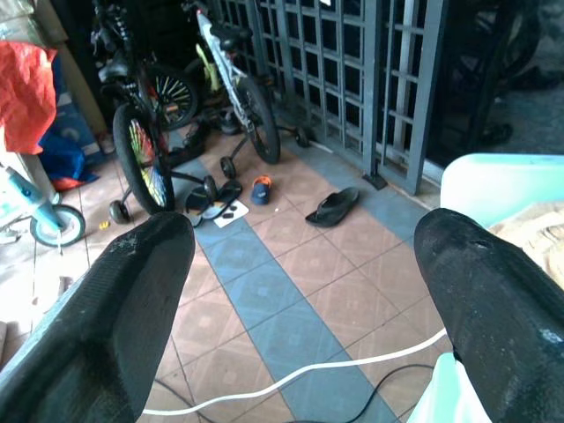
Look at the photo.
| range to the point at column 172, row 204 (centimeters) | 136.6 |
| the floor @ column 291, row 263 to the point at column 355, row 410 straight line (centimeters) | 44.8 |
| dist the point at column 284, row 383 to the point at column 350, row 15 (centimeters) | 110.6 |
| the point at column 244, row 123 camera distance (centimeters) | 146.6 |
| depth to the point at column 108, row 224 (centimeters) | 140.1 |
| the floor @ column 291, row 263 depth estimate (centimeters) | 111.2 |
